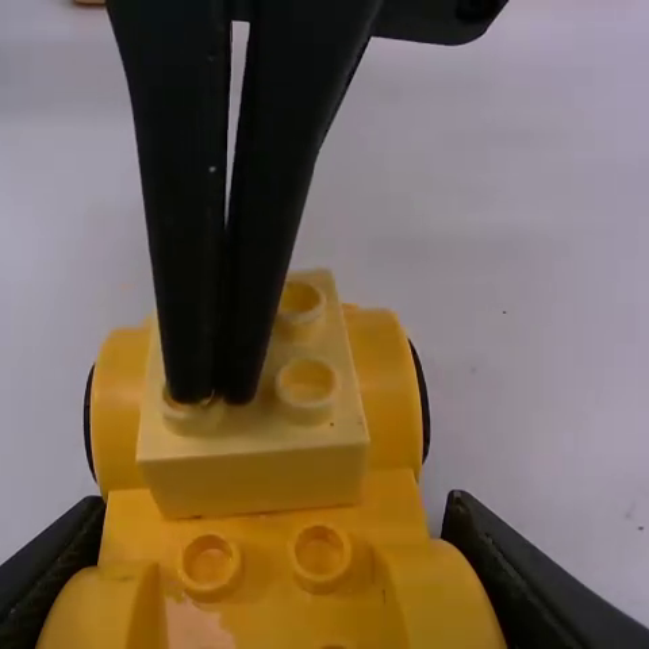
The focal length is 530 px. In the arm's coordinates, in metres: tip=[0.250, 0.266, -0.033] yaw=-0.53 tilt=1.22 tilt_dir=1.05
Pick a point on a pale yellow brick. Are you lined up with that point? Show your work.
Pale yellow brick: at (250, 473)
Going straight down, the gripper lands at: (276, 525)
Offset right in the picture: about -0.002 m
Offset up in the picture: about -0.004 m
Picture right, in the arm's axes = (cos(yaw), sin(yaw)) = (cos(-0.53), sin(-0.53)) = (0.863, -0.506)
Picture up, in the arm's axes = (-sin(yaw), cos(yaw)) = (0.506, 0.863)
Move = offset right * picture right + offset up * picture up = -0.002 * (0.863, -0.506) + (-0.004) * (0.506, 0.863) = (-0.004, -0.002) m
New position = tip + move = (0.250, 0.266) + (-0.004, -0.002) = (0.246, 0.264) m
Length of the move = sqrt((-0.004)^2 + (-0.002)^2) = 0.004 m
Lined up (within 0.02 m)? 0.004 < 0.02, so yes
